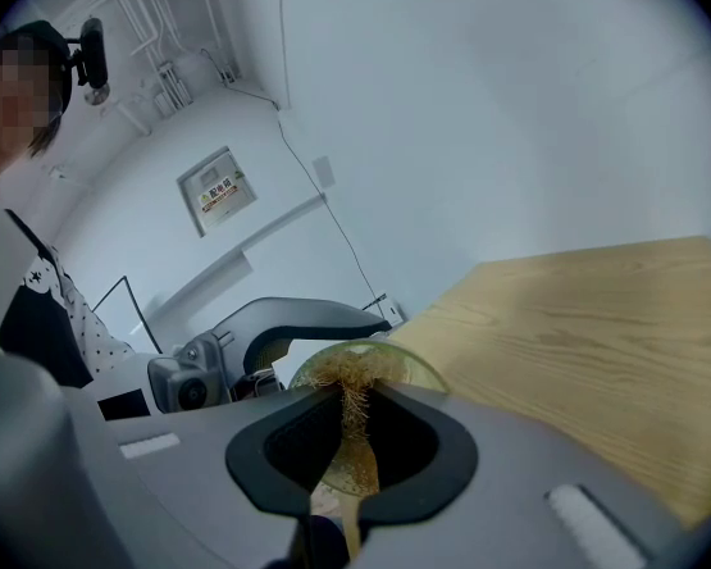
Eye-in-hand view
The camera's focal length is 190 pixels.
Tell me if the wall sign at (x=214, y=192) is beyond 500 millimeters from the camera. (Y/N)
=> Y
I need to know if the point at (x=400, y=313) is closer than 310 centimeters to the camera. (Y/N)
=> Y
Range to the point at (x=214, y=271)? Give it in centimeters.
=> Roughly 117.6 centimeters
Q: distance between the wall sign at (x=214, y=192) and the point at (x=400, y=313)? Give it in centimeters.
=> Roughly 157.3 centimeters
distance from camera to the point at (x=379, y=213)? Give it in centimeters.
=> Roughly 93.3 centimeters
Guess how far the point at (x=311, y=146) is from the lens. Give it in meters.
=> Roughly 1.072 meters
